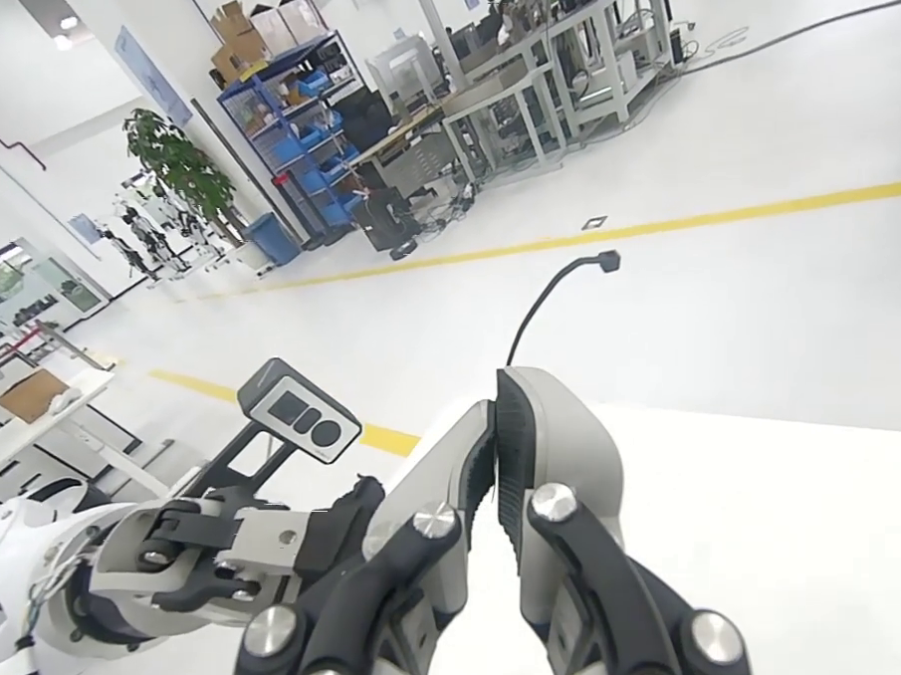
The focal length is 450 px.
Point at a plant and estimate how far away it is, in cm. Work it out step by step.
Pixel: (156, 143)
Edges: (172, 190), (205, 154)
Span in pixels = sqrt((205 - 172)^2 + (190 - 154)^2) = 49 px
Actual span ≈ 50.4 cm
Distance from the camera = focal length * actual span / span in pixels = 450 * 50.4 / 49 = 462.9 cm
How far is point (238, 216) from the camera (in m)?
4.949
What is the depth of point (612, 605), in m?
0.069
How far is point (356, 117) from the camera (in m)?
4.091
